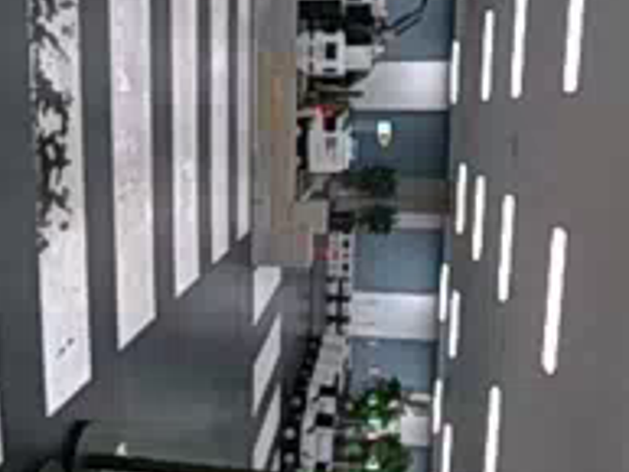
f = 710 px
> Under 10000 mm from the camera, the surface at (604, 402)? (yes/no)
yes
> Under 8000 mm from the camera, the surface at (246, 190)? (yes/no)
yes
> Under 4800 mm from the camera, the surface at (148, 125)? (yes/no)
yes
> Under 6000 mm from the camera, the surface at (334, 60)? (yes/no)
no
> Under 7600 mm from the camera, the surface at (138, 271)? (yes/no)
yes
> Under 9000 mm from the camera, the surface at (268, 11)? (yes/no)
yes
